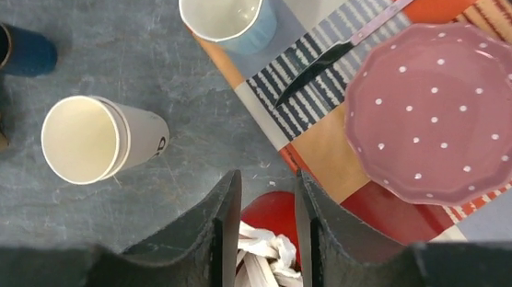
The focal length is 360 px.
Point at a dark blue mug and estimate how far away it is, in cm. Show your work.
Position in the image: (11, 50)
Edges: (16, 75), (19, 29)
Span in the image = √((19 − 16)² + (75 − 29)²) = 46 px
True span ≈ 5.8 cm
Depth = focal length × true span ÷ span in the image = 360 × 5.8 ÷ 46 = 45.4 cm
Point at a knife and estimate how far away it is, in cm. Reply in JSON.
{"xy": [341, 49], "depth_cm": 42.0}
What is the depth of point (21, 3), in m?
0.520
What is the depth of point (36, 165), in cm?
51.7
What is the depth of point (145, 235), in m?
0.482
